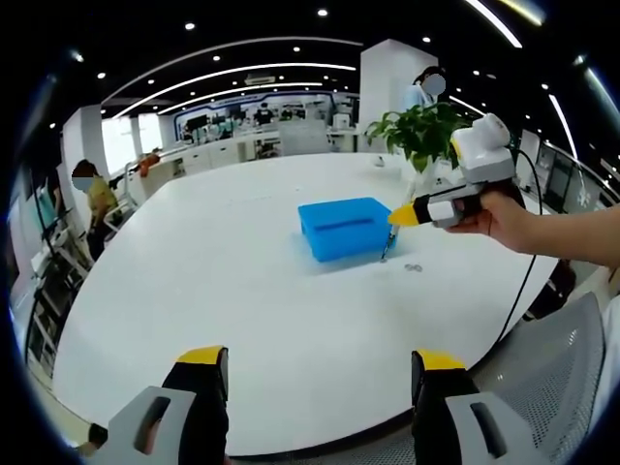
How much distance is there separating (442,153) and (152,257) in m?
0.877

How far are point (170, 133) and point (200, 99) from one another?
115.4 cm

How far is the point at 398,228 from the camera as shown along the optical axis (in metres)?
0.271

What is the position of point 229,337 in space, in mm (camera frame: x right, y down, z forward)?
(-116, 111, 223)

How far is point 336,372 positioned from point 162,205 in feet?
2.579

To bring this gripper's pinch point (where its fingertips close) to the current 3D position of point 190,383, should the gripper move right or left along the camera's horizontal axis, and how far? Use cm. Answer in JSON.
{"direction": "left", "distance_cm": 6.0}

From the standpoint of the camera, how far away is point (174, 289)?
282 mm

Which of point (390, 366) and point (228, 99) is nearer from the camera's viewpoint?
point (390, 366)

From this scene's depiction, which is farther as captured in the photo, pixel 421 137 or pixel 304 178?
pixel 304 178

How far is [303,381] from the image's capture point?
7.27 inches

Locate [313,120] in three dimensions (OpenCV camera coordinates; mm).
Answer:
(-66, -1100, 1500)

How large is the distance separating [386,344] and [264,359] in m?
0.143

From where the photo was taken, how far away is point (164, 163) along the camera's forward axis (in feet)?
6.333

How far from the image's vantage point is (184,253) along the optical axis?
1.180 feet

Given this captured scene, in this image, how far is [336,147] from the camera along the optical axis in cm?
344.1

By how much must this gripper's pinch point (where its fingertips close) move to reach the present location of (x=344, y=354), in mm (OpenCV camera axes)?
(23, 60, 95)

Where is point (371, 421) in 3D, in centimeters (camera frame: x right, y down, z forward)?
(5.0, 17.0, 14.4)

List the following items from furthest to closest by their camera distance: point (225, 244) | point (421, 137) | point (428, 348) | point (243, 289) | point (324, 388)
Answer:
point (421, 137)
point (225, 244)
point (243, 289)
point (428, 348)
point (324, 388)

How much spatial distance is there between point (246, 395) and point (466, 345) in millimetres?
275

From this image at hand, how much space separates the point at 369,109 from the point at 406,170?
2655mm

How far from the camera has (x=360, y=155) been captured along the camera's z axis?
3.423 feet

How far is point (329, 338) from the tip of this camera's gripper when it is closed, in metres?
0.122

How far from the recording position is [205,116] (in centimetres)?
340.8

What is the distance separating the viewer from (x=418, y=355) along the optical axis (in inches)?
3.60

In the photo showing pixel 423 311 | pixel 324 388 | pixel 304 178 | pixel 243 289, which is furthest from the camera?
pixel 304 178

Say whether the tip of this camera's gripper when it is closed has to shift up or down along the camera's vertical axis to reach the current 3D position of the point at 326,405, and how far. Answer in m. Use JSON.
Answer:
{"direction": "down", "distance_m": 0.098}

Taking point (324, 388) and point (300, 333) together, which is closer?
point (324, 388)
